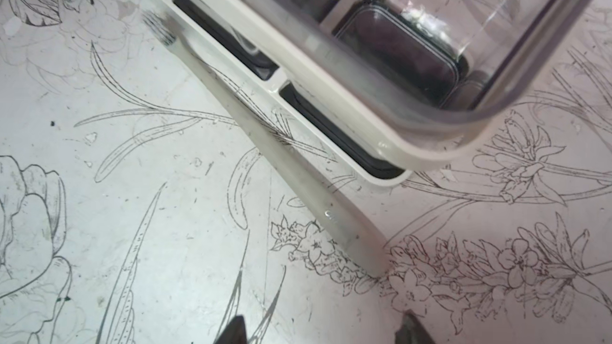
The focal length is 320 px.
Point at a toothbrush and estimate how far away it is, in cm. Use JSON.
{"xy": [345, 223], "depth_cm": 15.7}
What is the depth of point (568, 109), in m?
0.171
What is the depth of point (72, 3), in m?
0.195
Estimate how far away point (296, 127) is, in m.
0.176
